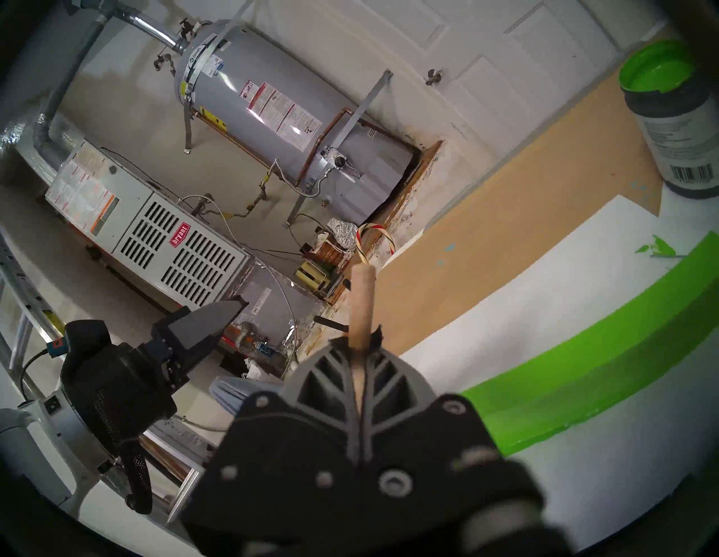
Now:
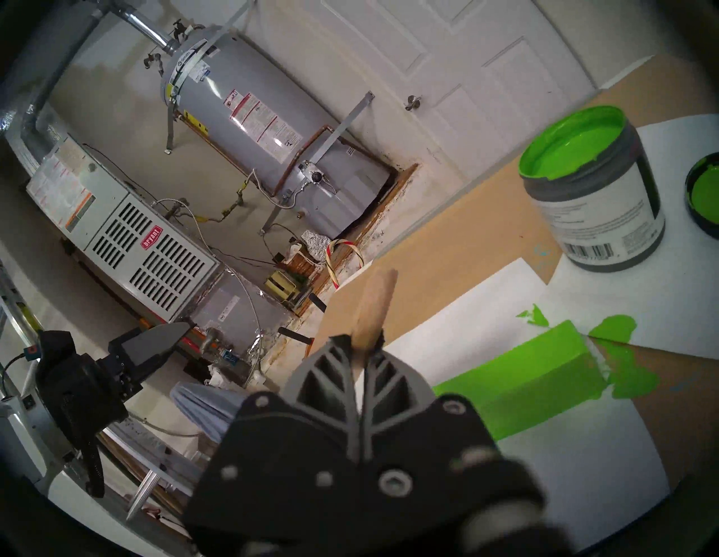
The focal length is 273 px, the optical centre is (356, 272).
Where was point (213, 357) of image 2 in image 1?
[248, 350]
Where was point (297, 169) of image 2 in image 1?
[319, 155]
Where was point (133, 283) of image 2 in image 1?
[164, 282]
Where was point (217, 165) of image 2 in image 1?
[237, 160]
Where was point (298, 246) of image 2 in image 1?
[325, 235]
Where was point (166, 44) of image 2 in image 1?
[175, 43]
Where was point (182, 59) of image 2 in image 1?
[193, 55]
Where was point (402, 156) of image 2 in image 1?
[424, 134]
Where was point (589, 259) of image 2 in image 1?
[695, 182]
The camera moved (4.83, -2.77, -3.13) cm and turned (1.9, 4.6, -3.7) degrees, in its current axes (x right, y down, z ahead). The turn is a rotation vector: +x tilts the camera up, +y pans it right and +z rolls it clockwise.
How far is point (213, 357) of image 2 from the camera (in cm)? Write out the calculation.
Same point in image 1: (248, 350)
Lens distortion: small
Without the rotation = (248, 350) rotated by (-1.9, -4.6, 3.7) degrees = (215, 355)
Disparity in x = 215 - 213 = 2 px, too small to triangulate
Estimated depth ≈ 133.5 cm
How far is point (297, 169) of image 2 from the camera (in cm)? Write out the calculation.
Same point in image 1: (319, 155)
Lens distortion: small
Without the rotation = (319, 155) rotated by (-1.9, -4.6, 3.7) degrees = (304, 161)
Disparity in y = 161 - 169 = -8 px, too small to triangulate
Estimated depth ≈ 149.6 cm
